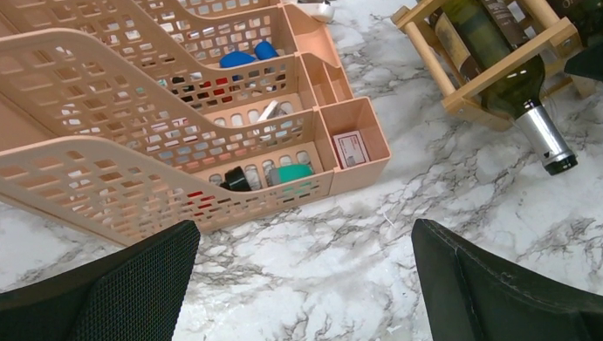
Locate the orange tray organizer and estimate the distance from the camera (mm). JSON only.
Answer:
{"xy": [167, 202], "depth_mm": 360}

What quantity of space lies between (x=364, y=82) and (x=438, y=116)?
0.394 ft

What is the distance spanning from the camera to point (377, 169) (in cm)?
44.9

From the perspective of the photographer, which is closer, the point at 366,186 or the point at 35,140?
the point at 35,140

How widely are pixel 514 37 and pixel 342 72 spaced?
218 millimetres

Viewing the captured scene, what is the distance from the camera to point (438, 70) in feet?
1.247

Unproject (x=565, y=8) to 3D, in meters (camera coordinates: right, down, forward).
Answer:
(0.248, -0.153, 0.342)

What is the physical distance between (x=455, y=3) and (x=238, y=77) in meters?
0.267

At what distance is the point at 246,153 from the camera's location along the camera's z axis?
1.625ft

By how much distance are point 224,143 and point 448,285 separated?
0.380m

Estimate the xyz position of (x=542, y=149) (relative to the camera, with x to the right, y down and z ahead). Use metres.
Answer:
(0.241, -0.021, 0.362)

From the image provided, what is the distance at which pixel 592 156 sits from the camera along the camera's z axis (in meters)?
0.525

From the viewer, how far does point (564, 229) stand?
48.5 cm

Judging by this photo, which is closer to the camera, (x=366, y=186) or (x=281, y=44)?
(x=366, y=186)

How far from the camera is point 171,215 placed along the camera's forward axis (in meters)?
0.392

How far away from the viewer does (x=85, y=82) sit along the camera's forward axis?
299 mm

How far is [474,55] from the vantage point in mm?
385

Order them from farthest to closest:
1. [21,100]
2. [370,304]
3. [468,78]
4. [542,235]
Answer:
[542,235] > [370,304] > [468,78] > [21,100]
